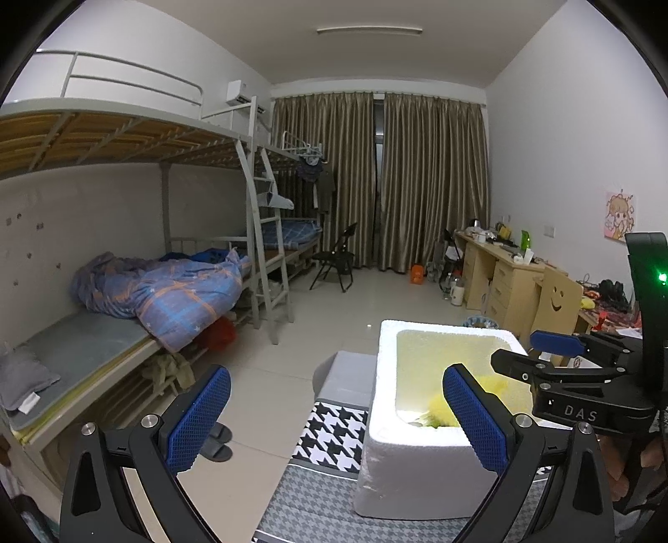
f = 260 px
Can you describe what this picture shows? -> A dorm-style room with metal bunk beds along the left wall, desks on the right, long curtains at the back, and black grippers with blue pads around a white foam box in the foreground.
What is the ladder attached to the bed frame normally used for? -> It is used for climbing up to the top bunk.
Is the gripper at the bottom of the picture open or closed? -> It is open.
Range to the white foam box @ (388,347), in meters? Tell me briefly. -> Close to 0.25 m.
